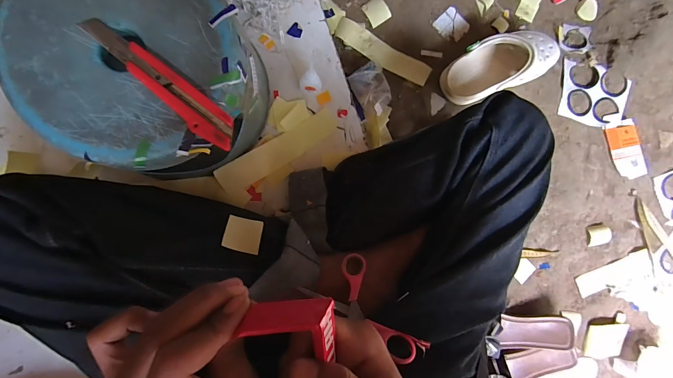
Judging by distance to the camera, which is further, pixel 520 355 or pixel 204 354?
pixel 520 355

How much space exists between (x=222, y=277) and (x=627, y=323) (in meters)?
0.791

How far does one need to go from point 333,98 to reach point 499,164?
0.838 feet

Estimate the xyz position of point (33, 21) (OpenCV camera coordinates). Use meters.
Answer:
(-0.293, -0.162, 0.301)

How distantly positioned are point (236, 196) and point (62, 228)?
203 millimetres

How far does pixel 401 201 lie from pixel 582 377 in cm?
57.8

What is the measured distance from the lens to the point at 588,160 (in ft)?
2.064

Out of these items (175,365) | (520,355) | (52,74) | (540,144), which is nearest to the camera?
(175,365)

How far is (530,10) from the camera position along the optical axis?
0.681 m

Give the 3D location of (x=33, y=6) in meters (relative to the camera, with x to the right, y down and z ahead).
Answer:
(-0.291, -0.176, 0.299)

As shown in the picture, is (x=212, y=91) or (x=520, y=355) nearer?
(x=212, y=91)

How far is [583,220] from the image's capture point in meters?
0.625

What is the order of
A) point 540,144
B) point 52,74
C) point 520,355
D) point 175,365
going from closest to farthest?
point 175,365
point 52,74
point 540,144
point 520,355

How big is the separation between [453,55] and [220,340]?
627 millimetres

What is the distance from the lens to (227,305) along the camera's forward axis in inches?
7.00

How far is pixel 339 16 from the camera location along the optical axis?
1.960 feet

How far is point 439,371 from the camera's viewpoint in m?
0.361

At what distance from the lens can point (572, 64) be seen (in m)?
0.653

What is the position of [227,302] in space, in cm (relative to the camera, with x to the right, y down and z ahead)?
(-6.3, 6.5, 17.9)

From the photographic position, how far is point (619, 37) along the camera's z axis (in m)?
0.656

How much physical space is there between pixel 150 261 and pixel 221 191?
152 mm

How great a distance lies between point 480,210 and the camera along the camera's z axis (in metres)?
0.378
